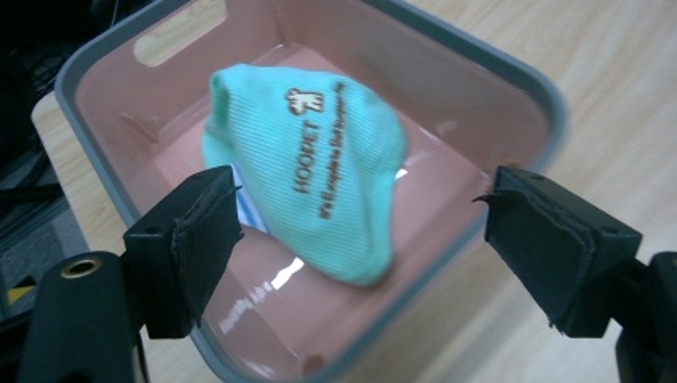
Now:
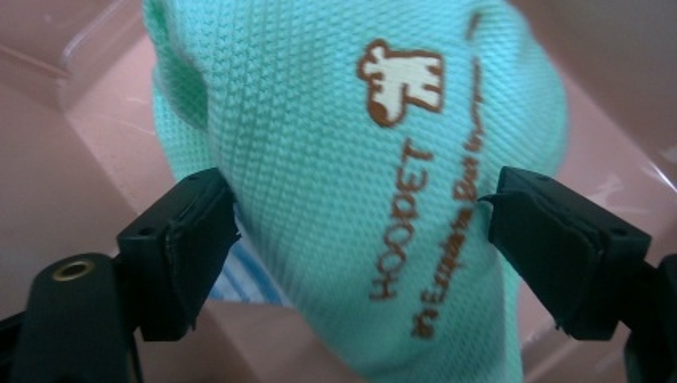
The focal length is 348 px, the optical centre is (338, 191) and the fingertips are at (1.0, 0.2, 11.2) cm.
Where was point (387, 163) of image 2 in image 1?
[298, 128]
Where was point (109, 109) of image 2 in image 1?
[176, 154]
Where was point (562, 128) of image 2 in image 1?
[399, 134]
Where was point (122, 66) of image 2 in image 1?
[187, 134]
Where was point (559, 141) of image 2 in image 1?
[398, 139]
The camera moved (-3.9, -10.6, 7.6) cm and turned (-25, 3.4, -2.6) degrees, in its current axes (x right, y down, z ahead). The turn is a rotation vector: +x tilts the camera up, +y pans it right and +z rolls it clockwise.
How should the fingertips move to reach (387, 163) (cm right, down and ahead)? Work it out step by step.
In image 1: (298, 128)
Lens distortion: small
Without the rotation = (298, 128) rotated by (25, -3.4, 2.6) degrees = (274, -60)
Disparity in y = -60 - 163 = -223 px
Pixels from centre = -60 - 191 = -251 px
Depth = (focal length · move down - pixels from centre · move ahead) / disparity = (348 · (-10.6) - (-251) · 7.6) / (-223) = (-3688.8 - (-1907.6)) / (-223) = -1781.2 / (-223) = 8.0 cm
Right of the camera = (x - centre x) · depth / focal length = (387 - 338) · 8.0 / 348 = 1.1 cm
Down from the camera = (y - centre y) · depth / focal length = (163 - 191) · 8.0 / 348 = -0.6 cm
From the fingertips = (right, down, depth) - fingertips = (1.1, -0.6, 8.0) - (1.0, 0.2, 11.2) = (0.1, -0.8, -3.2) cm
Between the fingers? maybe
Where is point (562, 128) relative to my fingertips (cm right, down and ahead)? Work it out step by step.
In image 1: (399, 134)
Lens distortion: small
Without the rotation = (399, 134) rotated by (25, -3.4, 2.6) degrees = (394, -42)
Disparity in y = -42 - 128 = -170 px
Pixels from centre = -42 - 191 = -233 px
Depth = (focal length · move down - pixels from centre · move ahead) / disparity = (348 · (-10.6) - (-233) · 7.6) / (-170) = (-3688.8 - (-1770.8)) / (-170) = -1918 / (-170) = 11.3 cm
Right of the camera = (x - centre x) · depth / focal length = (562 - 338) · 11.3 / 348 = 7.3 cm
Down from the camera = (y - centre y) · depth / focal length = (128 - 191) · 11.3 / 348 = -2.0 cm
From the fingertips = (right, down, depth) - fingertips = (7.3, -2.0, 11.3) - (1.0, 0.2, 11.2) = (6.3, -2.2, 0.1) cm
Between the fingers? no
